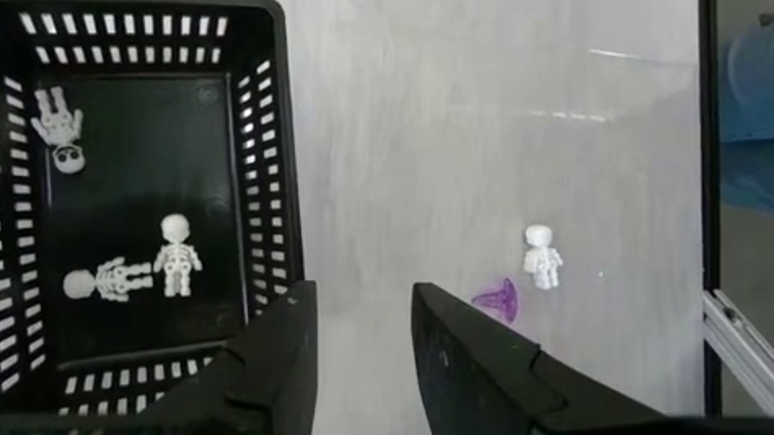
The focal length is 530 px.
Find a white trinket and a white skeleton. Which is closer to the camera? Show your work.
White trinket: at (545, 263), depth ≈ 28.5 cm
White skeleton: at (178, 256), depth ≈ 22.5 cm
Comparison: 22.5 < 28.5
Closer to the camera: white skeleton
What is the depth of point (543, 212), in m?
0.30
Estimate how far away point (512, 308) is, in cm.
28.8
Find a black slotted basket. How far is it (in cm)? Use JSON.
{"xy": [163, 61], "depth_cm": 22.4}
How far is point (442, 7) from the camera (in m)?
0.28
